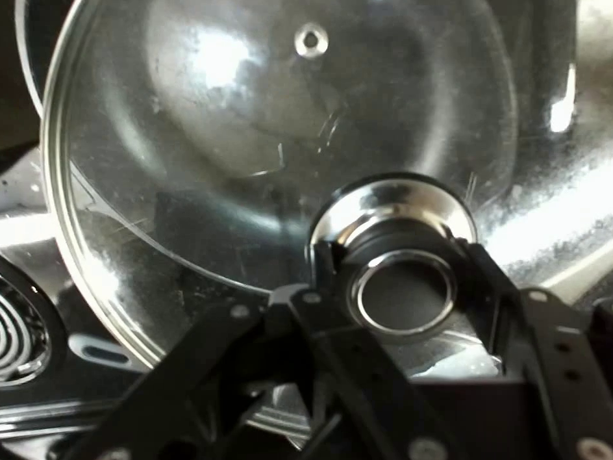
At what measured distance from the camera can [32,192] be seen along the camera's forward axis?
38.6 cm

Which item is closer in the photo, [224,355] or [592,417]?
[592,417]

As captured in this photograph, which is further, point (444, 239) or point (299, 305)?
point (444, 239)

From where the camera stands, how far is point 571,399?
8.0 centimetres

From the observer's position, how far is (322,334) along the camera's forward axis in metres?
0.103

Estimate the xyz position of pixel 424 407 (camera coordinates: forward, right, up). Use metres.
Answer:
(0.078, 0.019, -0.029)

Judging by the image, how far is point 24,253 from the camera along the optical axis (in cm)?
42.2

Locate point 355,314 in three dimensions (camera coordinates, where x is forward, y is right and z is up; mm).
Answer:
(152, 16, -27)

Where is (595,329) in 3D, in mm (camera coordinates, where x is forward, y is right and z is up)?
(119, 73, -25)

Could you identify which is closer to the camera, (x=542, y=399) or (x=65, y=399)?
(x=542, y=399)

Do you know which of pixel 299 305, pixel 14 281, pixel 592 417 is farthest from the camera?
pixel 14 281

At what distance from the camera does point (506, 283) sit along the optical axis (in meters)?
0.136

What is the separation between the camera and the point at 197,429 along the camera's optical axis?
0.274 ft

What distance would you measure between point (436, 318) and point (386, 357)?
6.5cm

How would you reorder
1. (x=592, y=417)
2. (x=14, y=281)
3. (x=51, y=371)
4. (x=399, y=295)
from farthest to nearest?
1. (x=51, y=371)
2. (x=14, y=281)
3. (x=399, y=295)
4. (x=592, y=417)

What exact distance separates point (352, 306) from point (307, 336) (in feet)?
0.150

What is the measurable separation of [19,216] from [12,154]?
5.7 cm

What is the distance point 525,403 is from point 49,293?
0.455 m

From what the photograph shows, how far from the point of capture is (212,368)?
9.7 centimetres

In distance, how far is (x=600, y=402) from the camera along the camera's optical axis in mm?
80

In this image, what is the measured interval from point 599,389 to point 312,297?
6.6cm

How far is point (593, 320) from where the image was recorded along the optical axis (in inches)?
4.85

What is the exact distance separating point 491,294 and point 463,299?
22mm
